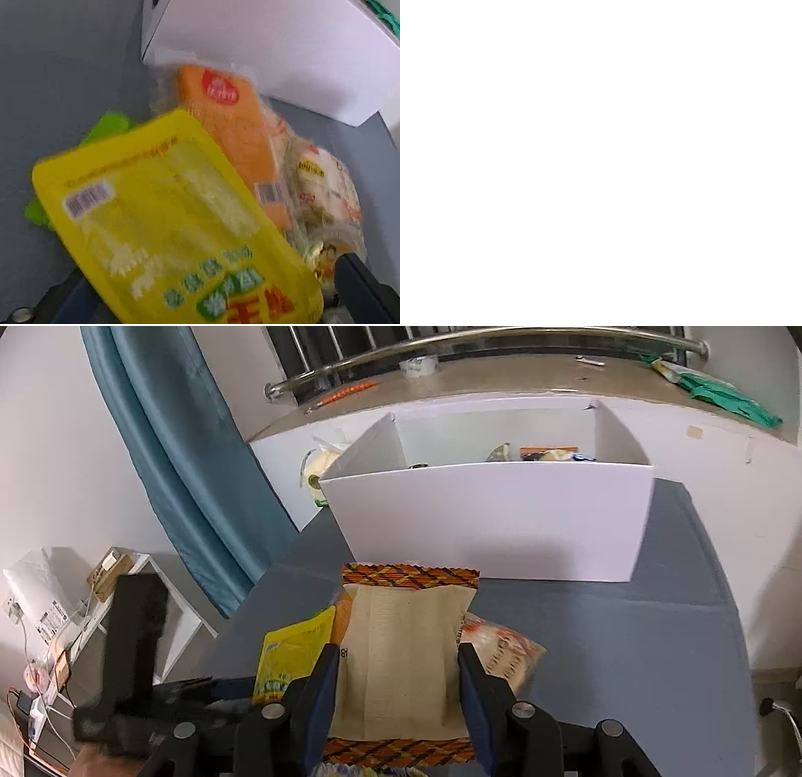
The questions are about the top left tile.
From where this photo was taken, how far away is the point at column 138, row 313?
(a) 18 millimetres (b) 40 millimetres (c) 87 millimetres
c
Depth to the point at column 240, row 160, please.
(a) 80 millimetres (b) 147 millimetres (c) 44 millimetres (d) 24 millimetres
b
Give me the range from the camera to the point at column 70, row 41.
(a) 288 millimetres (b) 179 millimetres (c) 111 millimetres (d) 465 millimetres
b
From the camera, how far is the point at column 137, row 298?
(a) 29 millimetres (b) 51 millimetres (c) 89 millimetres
c
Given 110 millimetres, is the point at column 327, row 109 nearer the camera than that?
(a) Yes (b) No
b
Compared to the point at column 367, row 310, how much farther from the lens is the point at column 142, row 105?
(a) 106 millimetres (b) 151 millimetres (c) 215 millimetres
a
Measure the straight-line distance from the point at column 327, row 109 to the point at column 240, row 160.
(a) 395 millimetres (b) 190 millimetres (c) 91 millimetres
b
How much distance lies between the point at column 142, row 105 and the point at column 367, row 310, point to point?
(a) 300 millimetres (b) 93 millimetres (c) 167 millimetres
c
